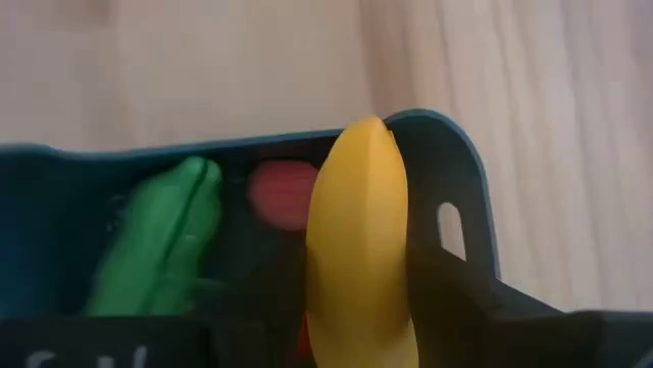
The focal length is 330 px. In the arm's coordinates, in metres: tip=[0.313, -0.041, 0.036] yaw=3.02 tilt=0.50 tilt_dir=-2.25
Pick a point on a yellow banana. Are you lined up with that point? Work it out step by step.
Yellow banana: at (356, 245)
Spot straight below the gripper: (355, 242)
Error right in the picture ≈ -0.007 m
Error up in the picture ≈ 0.001 m
Picture right, in the arm's axes = (cos(yaw), sin(yaw)) = (cos(3.02), sin(3.02)) = (-0.993, 0.121)
Picture up, in the arm's axes = (-sin(yaw), cos(yaw)) = (-0.121, -0.993)
Move = error right · picture right + error up · picture up = -0.007 · (-0.993, 0.121) + 0.001 · (-0.121, -0.993) = (0.007, -0.002) m
Goal = tip + move = (0.313, -0.041) + (0.007, -0.002) = (0.320, -0.043) m
Distance to move = √(0.007² + (-0.002)²) = 0.007 m
Lined up (within 0.02 m)? 0.007 < 0.02, so yes
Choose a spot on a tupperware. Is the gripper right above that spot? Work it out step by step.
Tupperware: at (448, 162)
Spot straight below the gripper: (355, 242)
Error right in the picture ≈ 0.041 m
Error up in the picture ≈ 0.028 m
Picture right, in the arm's axes = (cos(yaw), sin(yaw)) = (cos(3.02), sin(3.02)) = (-0.993, 0.121)
Picture up, in the arm's axes = (-sin(yaw), cos(yaw)) = (-0.121, -0.993)
Move = error right · picture right + error up · picture up = 0.041 · (-0.993, 0.121) + 0.028 · (-0.121, -0.993) = (-0.044, -0.023) m
Goal = tip + move = (0.313, -0.041) + (-0.044, -0.023) = (0.269, -0.064) m
Distance to move = √((-0.044)² + (-0.023)²) = 0.050 m
Lined up (within 0.02 m)? 0.050 ≥ 0.02, so no
